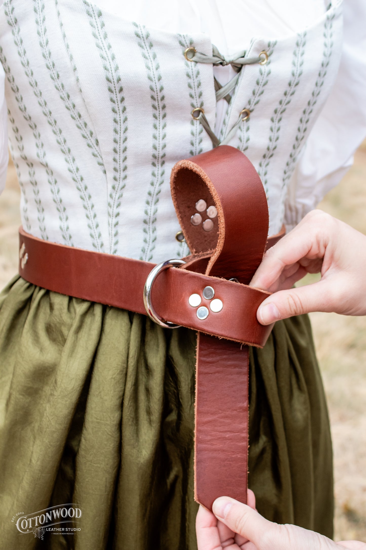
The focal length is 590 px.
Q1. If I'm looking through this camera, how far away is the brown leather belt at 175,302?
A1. It's about 0.417 m away.

